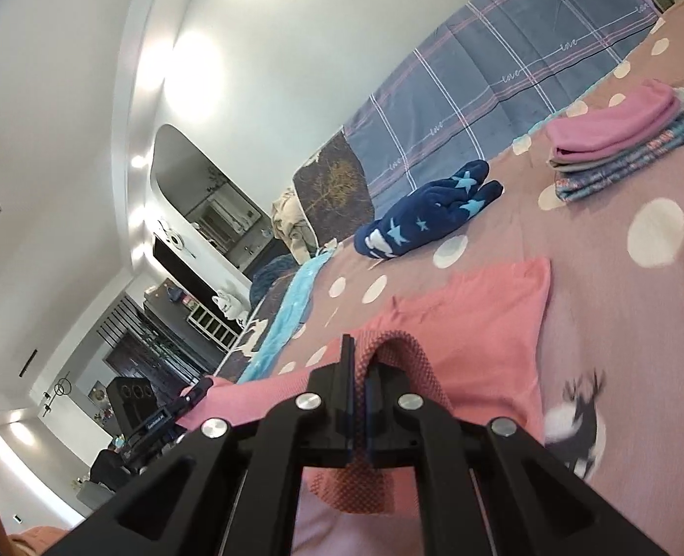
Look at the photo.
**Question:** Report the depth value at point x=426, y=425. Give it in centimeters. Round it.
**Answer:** 7 cm

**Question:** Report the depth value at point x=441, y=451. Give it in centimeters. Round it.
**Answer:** 6 cm

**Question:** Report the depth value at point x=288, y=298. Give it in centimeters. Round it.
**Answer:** 111 cm

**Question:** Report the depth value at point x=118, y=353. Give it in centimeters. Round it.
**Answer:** 423 cm

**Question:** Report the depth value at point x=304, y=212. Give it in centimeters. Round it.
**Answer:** 166 cm

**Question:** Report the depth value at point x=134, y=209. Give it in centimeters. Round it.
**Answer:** 298 cm

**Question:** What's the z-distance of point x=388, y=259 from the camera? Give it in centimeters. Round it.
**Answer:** 72 cm

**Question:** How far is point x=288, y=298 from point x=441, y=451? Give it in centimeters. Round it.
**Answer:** 107 cm

